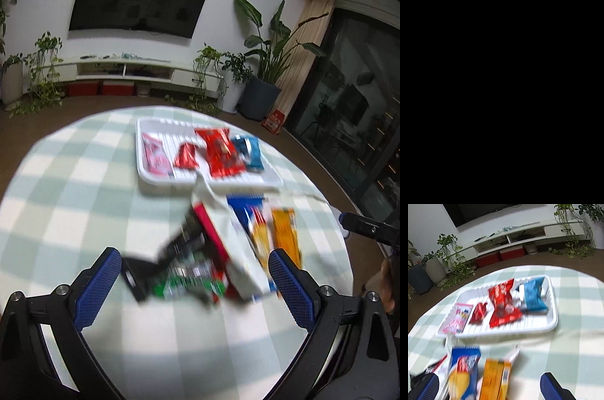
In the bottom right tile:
<question>Between the orange box at (493, 398) and the tray at (507, 331), which is at greater depth?</question>
<answer>The tray</answer>
<question>Compute the depth of the surface at (468, 272) in camera coordinates.</question>
<answer>Approx. 2.032 m</answer>
<question>camera to the surface at (585, 311) distance pls</question>
<answer>Approx. 0.260 m</answer>
<question>Along the viewing direction, how far away is the blue packet at (464, 384)?</question>
<answer>Approx. 0.176 m</answer>
<question>Between the surface at (442, 377) and the surface at (454, 280), how much farther out is the latter?</question>
<answer>Approx. 1.899 m</answer>
<question>I'm wondering how far the orange box at (493, 398) is from the tray at (507, 331).</question>
<answer>Approx. 0.115 m</answer>
<question>How far is the surface at (461, 262) from me, looking through this camera?</question>
<answer>Approx. 1.965 m</answer>
